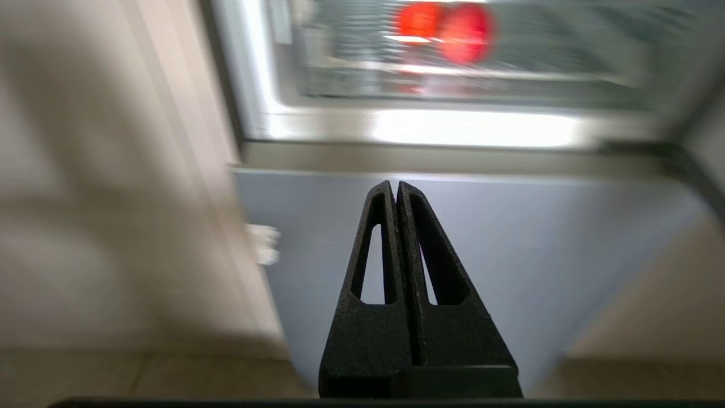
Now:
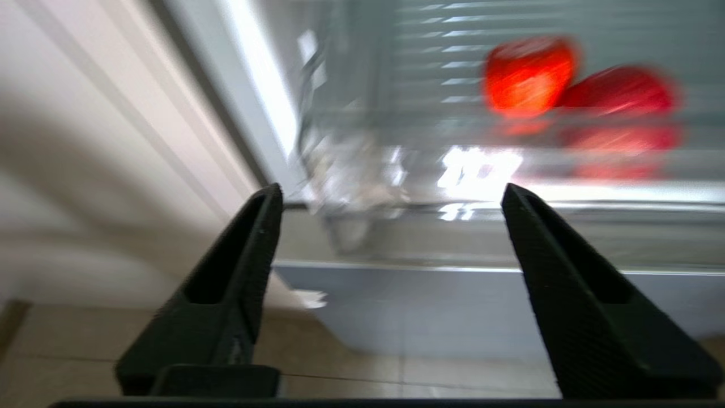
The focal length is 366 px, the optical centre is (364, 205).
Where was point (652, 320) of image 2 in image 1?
on the gripper
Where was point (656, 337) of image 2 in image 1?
on the gripper
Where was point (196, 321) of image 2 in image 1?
on the gripper
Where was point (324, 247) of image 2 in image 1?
[284, 165]
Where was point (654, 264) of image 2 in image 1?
[528, 174]
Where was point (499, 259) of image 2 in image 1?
[418, 170]
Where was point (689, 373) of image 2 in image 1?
on the gripper
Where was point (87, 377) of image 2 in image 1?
out of view
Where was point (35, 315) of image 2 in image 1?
out of view
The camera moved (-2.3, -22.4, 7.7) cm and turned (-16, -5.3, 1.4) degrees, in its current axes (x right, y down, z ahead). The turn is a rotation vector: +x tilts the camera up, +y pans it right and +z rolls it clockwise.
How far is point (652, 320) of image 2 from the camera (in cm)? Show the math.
Match in image 1: it moves with the camera, so can't triangulate
Depth ≈ 7.0 cm
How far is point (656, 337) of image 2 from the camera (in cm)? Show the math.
Match in image 1: it moves with the camera, so can't triangulate
Depth ≈ 6.6 cm
